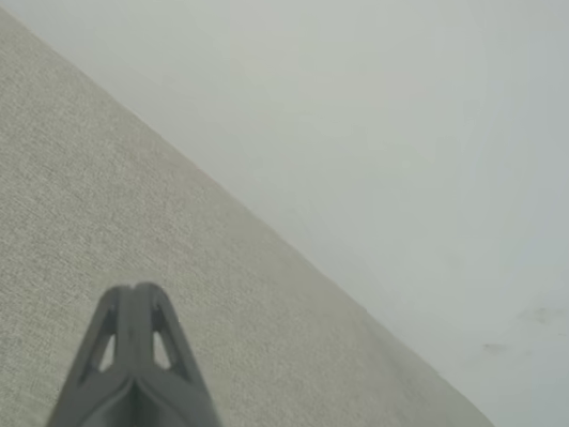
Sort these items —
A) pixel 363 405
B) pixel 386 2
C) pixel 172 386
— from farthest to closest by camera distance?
pixel 386 2 > pixel 363 405 > pixel 172 386

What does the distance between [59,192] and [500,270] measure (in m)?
0.71

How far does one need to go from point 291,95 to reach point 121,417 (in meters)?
0.60

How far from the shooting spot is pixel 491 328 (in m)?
0.91

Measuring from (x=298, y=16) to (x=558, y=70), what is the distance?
0.30m

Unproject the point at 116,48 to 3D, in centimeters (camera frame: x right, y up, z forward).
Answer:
(-19.1, 19.0, 58.9)

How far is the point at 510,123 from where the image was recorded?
70.8cm

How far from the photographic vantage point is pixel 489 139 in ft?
2.35

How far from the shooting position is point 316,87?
2.125ft

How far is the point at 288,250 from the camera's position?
0.51 meters

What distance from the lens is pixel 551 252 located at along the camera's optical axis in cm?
83.2

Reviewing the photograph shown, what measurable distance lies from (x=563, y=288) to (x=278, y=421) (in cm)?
69.4

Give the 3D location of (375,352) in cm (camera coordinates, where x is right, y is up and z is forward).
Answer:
(8.3, -12.9, 51.0)

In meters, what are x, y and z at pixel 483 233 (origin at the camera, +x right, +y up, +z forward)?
(0.266, -0.030, 0.799)

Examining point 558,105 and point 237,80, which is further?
point 558,105

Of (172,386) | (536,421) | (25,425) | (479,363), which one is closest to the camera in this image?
(172,386)

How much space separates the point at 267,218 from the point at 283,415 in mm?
446

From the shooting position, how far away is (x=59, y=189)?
10.98 inches

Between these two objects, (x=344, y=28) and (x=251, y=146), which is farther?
(x=251, y=146)

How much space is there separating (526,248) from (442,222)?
136 mm

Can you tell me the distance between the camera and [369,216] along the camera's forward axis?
2.505 feet

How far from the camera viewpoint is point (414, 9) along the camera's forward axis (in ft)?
2.02

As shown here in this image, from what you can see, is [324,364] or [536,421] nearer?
[324,364]
